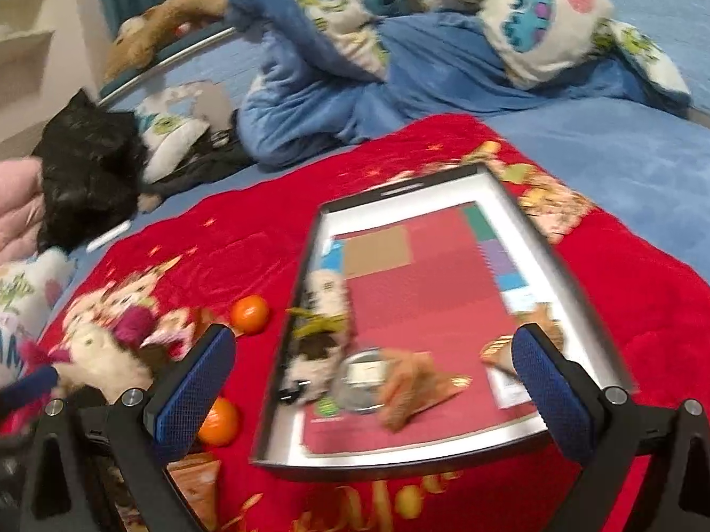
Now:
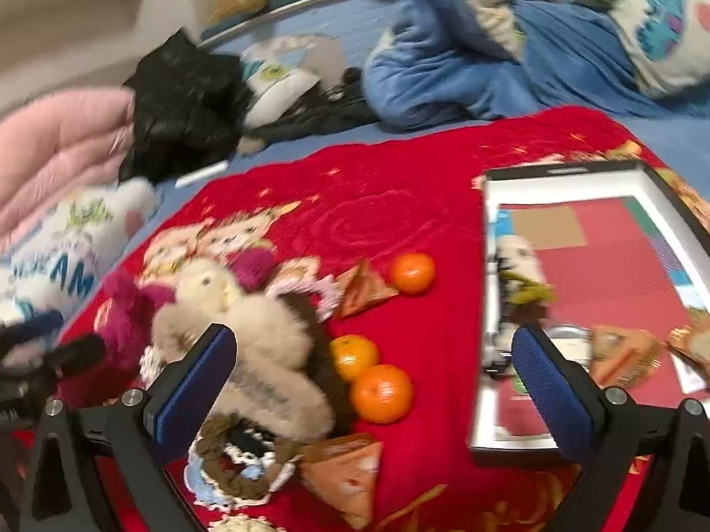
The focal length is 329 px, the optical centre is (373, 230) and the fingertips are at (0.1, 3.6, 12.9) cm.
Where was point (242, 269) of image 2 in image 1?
[125, 327]
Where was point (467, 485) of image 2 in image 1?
[280, 495]
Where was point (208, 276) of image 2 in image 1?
[90, 337]
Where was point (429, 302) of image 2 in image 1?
[263, 338]
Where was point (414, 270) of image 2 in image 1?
[248, 311]
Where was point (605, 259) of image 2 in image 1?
[428, 274]
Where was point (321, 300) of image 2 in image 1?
[182, 347]
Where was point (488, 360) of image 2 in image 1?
[282, 389]
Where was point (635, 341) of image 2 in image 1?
[406, 366]
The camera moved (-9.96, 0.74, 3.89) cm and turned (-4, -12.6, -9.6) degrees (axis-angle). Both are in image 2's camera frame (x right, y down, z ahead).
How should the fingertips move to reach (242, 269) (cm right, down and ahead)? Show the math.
In image 1: (125, 327)
Lens distortion: too large to triangulate
Estimated depth ≈ 31.7 cm
Right of the camera ≈ -13.4 cm
Down from the camera ≈ 4.0 cm
Offset = (right, down, depth) − fingertips = (-13.4, 4.0, 31.7) − (0.1, 3.6, 12.9) = (-13.5, 0.4, 18.8) cm
Between the fingers? no
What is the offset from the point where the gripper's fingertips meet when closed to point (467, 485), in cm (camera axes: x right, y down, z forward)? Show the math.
In image 1: (280, 495)
Lens distortion: too large to triangulate
Estimated depth ≈ 13.4 cm
Right of the camera ≈ 5.1 cm
Down from the camera ≈ 13.9 cm
Offset = (right, down, depth) − fingertips = (5.1, 13.9, 13.4) − (0.1, 3.6, 12.9) = (5.0, 10.3, 0.5) cm
Between the fingers? no
